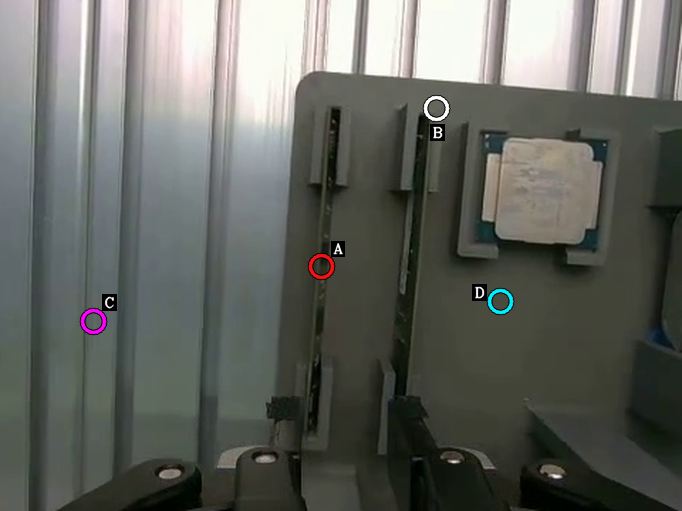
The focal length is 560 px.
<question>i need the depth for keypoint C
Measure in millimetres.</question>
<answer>Keypoint C is at a depth of 253 mm.</answer>
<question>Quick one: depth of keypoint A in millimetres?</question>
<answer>The z-distance from the camera to keypoint A is 242 mm.</answer>
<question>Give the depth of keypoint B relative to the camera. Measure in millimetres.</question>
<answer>Keypoint B has a depth from the camera of 245 mm.</answer>
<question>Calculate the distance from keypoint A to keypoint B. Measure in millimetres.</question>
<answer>Measured in 3D, the distance from keypoint A to keypoint B is 85 mm.</answer>
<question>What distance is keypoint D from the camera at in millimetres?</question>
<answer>Keypoint D sits 253 mm from the camera.</answer>
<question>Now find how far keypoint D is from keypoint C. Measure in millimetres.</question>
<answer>The direct distance between keypoint C and keypoint D works out to 186 mm.</answer>
